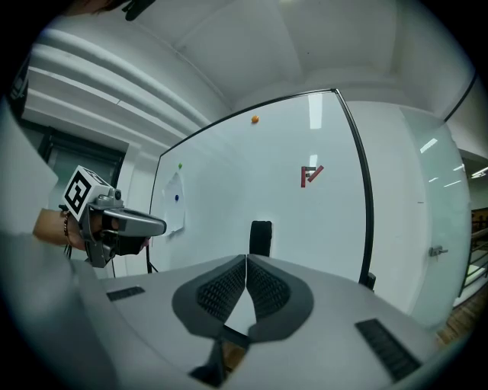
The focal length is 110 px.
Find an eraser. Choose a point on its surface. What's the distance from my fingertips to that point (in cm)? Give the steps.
Where the fingertips would meet: pixel (238, 251), depth ≈ 10.7 cm
Eraser: pixel (260, 238), depth ≈ 30.4 cm
Ahead = object depth − fingertip depth = 30.4 − 10.7 = 19.7 cm
Right of the fingertips ≈ 4.7 cm
Down from the fingertips ≈ 6.1 cm
Total distance = √(ahead² + right² + down²) = √(19.7² + 4.7² + 6.1²) = 21.2 cm
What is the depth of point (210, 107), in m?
1.50
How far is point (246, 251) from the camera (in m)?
0.32
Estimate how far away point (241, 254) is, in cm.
32.8
